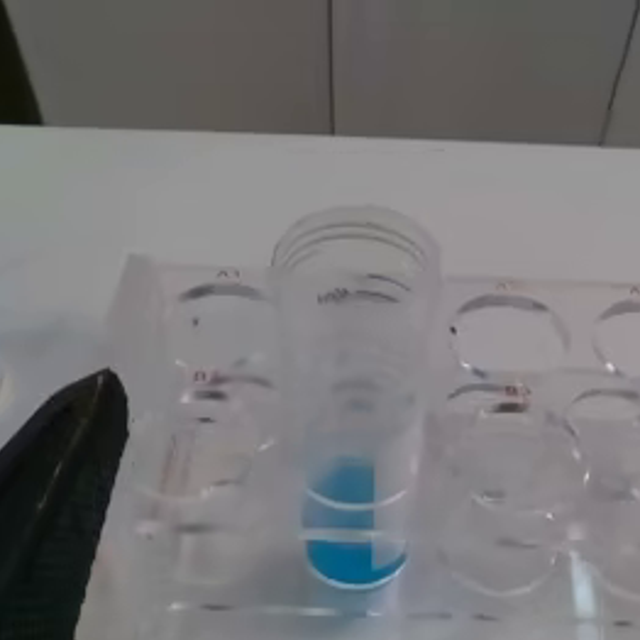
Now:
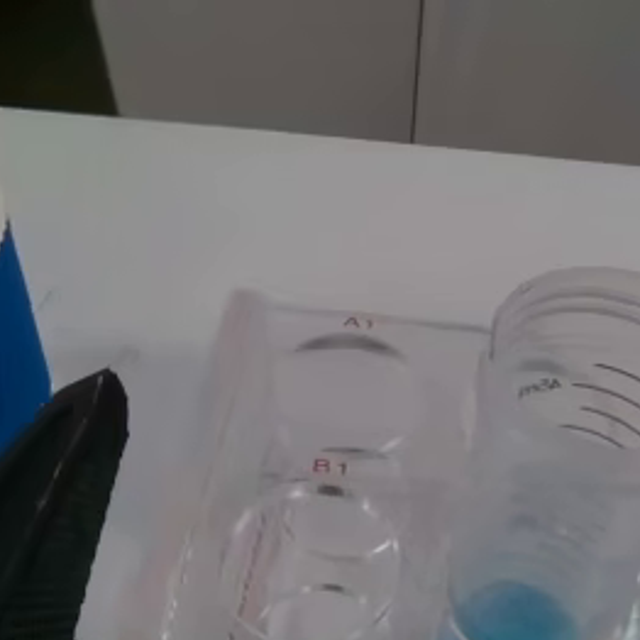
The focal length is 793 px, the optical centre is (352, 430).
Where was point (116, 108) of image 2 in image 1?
[39, 117]
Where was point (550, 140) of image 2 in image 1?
[454, 119]
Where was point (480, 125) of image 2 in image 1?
[387, 110]
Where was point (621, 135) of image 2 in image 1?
[520, 110]
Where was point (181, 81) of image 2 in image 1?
[95, 86]
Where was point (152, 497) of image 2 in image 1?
hidden
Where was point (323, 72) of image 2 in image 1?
[232, 68]
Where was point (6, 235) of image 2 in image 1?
out of view
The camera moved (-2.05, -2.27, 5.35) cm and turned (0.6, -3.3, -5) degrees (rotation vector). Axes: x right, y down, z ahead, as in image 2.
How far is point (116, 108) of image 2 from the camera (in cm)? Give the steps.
Match in image 1: (39, 117)
Lens distortion: small
Corrected for the turn = (39, 117) rotated by (-0.6, 3.3, 5) degrees = (119, 109)
Parallax in x = 119 - 116 = 3 px, too small to triangulate
Depth ≈ 92.7 cm
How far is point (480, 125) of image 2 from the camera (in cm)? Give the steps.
Match in image 1: (387, 110)
Lens distortion: small
Corrected for the turn = (387, 110) rotated by (-0.6, 3.3, 5) degrees = (460, 124)
Parallax in x = 460 - 480 = -20 px
Pixels from centre = 460 - 352 = 108 px
Depth = (focal length * move right - pixels from centre * move ahead) / parallax = (793 * (-2.05) - 108 * 5.35) / (-20) = (-1625.65 - 577.8) / (-20) = -2203.45 / (-20) = 110.2 cm
